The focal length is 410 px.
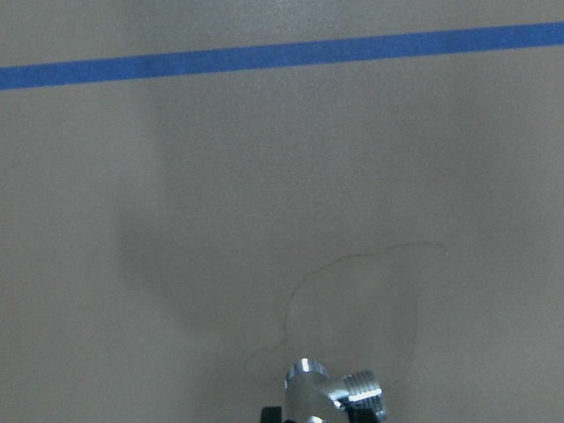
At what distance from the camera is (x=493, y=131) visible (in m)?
0.188

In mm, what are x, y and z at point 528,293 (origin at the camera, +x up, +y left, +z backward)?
(-40, -116, -192)

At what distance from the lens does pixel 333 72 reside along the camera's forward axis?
18.7cm

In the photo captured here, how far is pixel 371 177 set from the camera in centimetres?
18.9

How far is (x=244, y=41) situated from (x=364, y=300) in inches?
5.22

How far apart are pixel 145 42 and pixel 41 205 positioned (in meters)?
0.091

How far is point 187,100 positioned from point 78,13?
0.208 feet

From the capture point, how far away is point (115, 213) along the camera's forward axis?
19.2 cm

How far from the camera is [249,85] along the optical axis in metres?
0.188

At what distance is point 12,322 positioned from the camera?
0.641 ft

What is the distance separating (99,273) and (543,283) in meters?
0.211

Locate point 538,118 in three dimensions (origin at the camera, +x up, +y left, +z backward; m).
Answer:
(0.042, -0.118, -0.187)

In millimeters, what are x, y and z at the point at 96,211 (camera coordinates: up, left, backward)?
(0, 88, -192)

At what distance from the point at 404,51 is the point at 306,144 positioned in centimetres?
6.2

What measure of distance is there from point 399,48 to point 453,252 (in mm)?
98

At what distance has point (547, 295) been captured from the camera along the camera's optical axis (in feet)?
0.629

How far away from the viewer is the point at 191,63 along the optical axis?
0.187 metres

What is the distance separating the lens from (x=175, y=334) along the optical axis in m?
0.195
